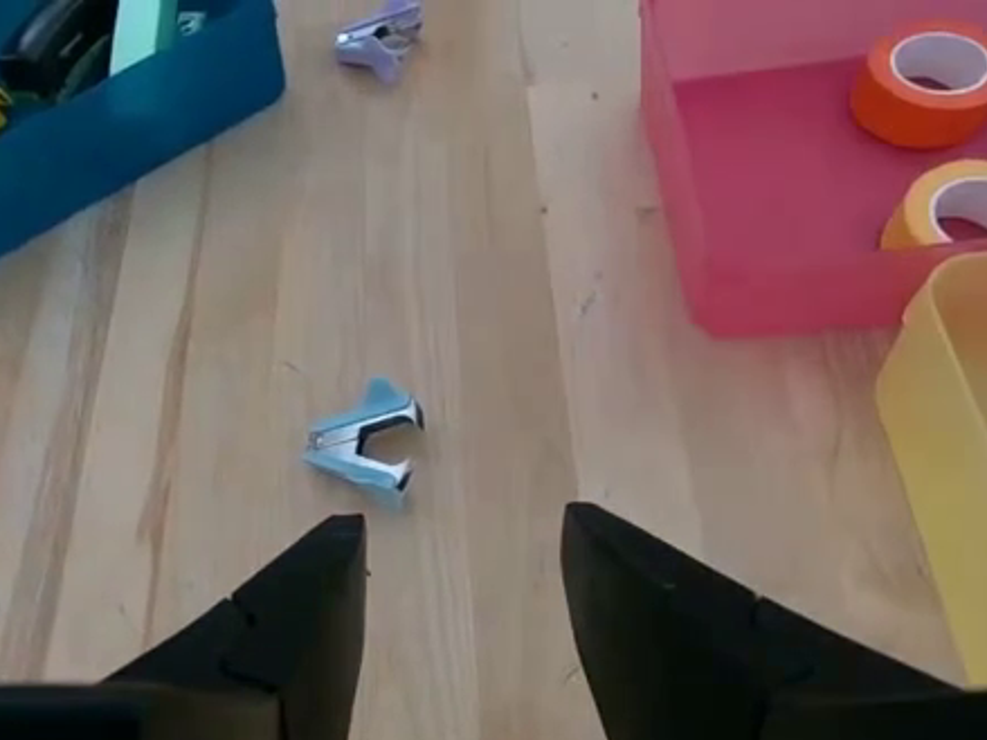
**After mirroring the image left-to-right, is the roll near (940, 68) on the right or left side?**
left

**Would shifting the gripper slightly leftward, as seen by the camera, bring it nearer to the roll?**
no

